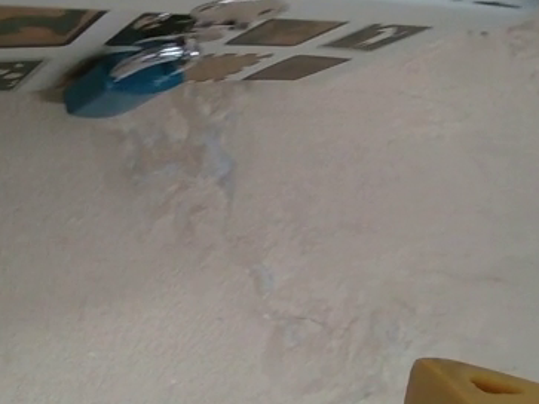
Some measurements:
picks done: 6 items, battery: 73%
Operator: how far is the small blue padlock at (x=112, y=85) off the gripper line vertically in the hand cam
In inches, please.
Robot: up: 1.1
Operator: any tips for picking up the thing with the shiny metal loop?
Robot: grip it by its solid body
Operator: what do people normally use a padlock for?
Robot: it's used to lock things like gates, lockers or boxes so others can't open them.
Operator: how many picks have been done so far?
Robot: 6 items have been picked so far.
Operator: Compared with the jaws, is the small blue padlock at (x=112, y=85) on the left or the right?
Robot: left
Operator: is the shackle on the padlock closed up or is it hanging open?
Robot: hard to tell from here
